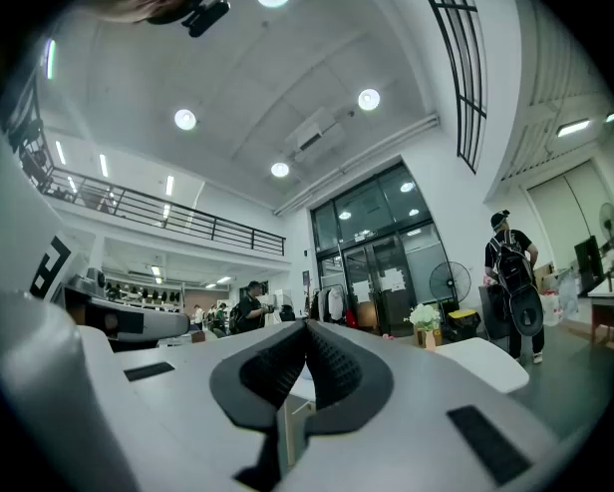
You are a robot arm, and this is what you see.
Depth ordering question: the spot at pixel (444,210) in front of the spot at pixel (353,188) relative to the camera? Yes
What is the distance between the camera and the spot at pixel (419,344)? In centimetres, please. Approximately 210 centimetres
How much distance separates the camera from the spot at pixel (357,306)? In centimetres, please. Approximately 407 centimetres
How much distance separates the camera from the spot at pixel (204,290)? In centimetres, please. Approximately 752 centimetres
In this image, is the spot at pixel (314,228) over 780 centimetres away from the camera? No
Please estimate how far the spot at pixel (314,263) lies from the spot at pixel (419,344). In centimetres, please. Approximately 384 centimetres
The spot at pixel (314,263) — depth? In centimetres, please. Approximately 527 centimetres
